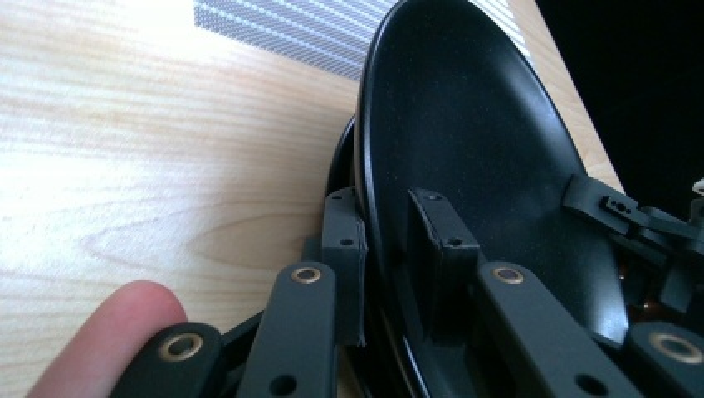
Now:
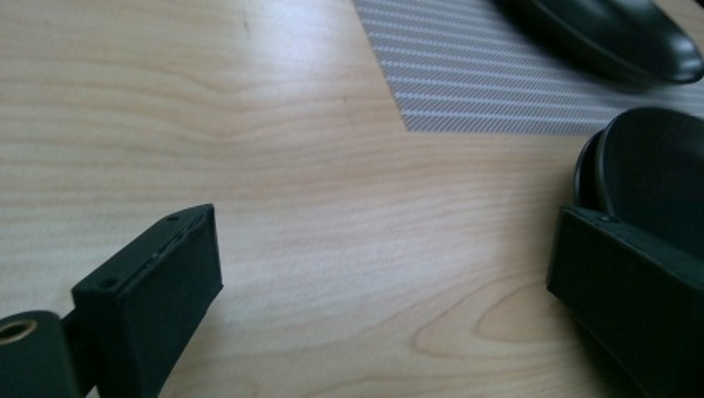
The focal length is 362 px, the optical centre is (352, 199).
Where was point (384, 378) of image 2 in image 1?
[20, 275]
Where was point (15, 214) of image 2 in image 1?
out of view
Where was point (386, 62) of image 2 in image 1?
out of view
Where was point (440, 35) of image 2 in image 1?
out of view
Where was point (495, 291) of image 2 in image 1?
[234, 211]
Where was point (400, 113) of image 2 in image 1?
[194, 3]
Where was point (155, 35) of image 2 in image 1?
out of view
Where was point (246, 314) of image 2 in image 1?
out of view
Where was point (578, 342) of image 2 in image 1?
hidden
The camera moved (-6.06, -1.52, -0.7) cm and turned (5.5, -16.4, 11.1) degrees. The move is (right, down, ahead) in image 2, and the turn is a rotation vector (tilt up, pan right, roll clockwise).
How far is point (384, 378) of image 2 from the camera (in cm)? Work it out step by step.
In image 1: (20, 275)
Lens distortion: small
Without the rotation = (20, 275) rotated by (-5.5, 16.4, -11.1) degrees = (187, 340)
Shift in x = 187 − 384 = -197 px
Pixels from centre = 187 − 352 = -165 px
Depth = (focal length × move right − pixels from centre × move ahead) ÷ shift = (362 × (-6.06) − (-165) × (-0.7)) ÷ (-197) = (-2193.72 − 115.5) ÷ (-197) = -2309.22 ÷ (-197) = 11.7 cm
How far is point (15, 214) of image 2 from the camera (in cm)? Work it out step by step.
In image 1: out of view, so can't triangulate
Depth by eye ≈ 10.7 cm
